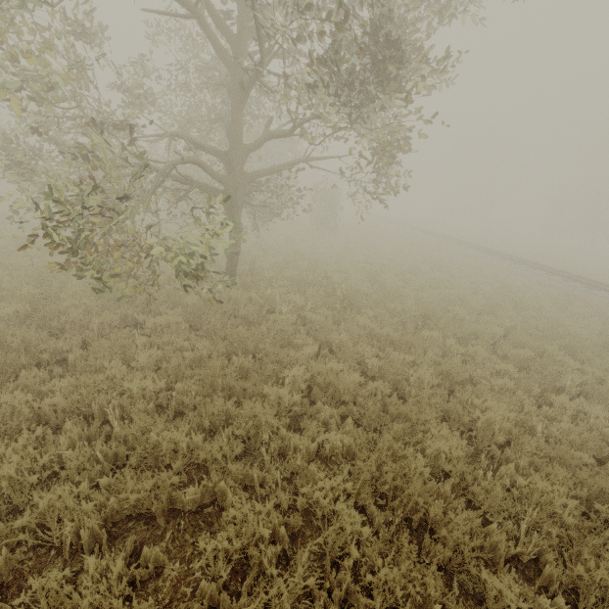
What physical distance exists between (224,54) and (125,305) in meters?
6.47

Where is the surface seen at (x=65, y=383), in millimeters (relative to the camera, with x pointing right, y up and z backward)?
(-3475, -1145, -4528)

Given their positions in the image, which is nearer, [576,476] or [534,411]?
[576,476]

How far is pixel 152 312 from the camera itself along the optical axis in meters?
7.55

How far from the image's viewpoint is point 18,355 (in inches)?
207

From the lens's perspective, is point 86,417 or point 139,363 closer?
point 86,417

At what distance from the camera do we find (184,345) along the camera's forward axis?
634cm

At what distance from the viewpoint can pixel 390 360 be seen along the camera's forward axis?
7.17 metres

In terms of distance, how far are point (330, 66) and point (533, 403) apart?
25.5ft

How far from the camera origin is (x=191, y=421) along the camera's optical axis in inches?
172

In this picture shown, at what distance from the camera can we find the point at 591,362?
27.1 feet

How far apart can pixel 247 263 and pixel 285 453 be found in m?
9.32

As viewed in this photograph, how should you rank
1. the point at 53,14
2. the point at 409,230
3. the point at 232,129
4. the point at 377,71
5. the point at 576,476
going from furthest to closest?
the point at 409,230 → the point at 232,129 → the point at 377,71 → the point at 576,476 → the point at 53,14

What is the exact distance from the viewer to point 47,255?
9640mm

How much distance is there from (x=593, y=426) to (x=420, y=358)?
3.23 m

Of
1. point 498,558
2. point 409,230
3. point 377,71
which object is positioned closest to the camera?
point 498,558

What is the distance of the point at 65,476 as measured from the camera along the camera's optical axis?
3.57 meters

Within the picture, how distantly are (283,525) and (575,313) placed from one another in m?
15.0

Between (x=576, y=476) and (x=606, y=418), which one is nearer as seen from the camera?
(x=576, y=476)

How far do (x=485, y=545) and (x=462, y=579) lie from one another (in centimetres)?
46

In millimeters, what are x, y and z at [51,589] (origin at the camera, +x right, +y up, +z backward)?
(-2102, -2370, -2579)

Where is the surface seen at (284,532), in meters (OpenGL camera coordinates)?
(-0.21, -2.40, -3.28)

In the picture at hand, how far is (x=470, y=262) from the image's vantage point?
65.6 feet
